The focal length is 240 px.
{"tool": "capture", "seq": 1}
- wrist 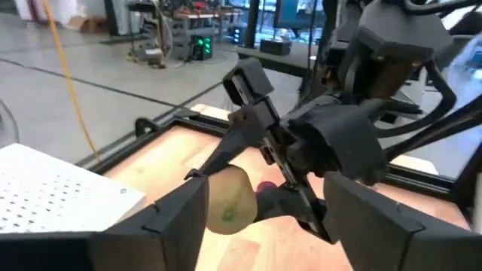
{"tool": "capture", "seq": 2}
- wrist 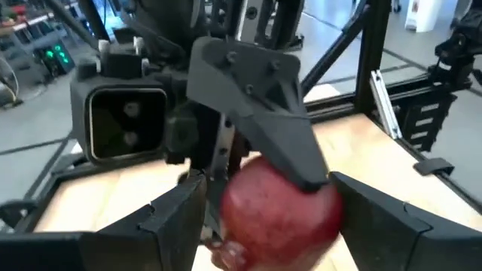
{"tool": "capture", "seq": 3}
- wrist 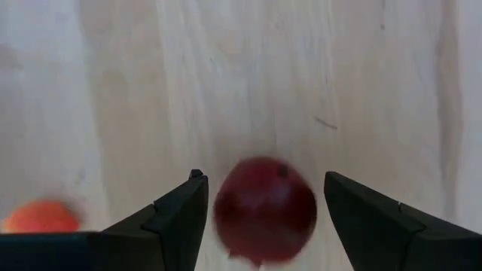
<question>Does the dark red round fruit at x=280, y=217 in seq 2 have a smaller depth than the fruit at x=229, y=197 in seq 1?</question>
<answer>Yes</answer>
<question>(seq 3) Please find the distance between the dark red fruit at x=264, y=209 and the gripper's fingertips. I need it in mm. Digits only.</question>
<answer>15</answer>
